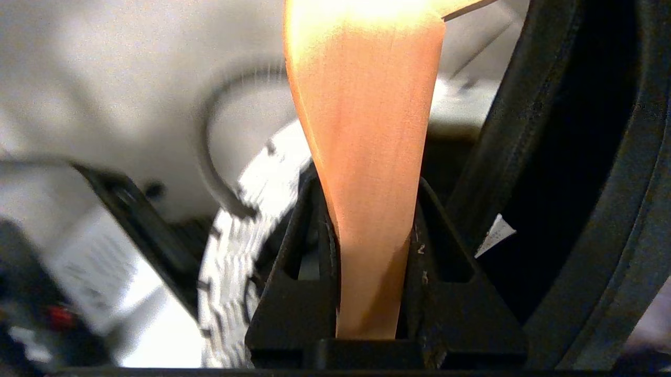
So how far away from us is the spot at x=192, y=191 in this picture, in inches? A rough figure will do. 24 inches from the camera.
So how far away from us is the spot at x=267, y=116 in this picture, in inches? A rough figure will do. 24 inches from the camera.
So how far away from us is the spot at x=507, y=27 in this picture, in inches? A rough figure will do. 21 inches from the camera.
So how far away from us is the spot at x=267, y=199 in this picture, in inches? A rough figure will do. 11 inches from the camera.
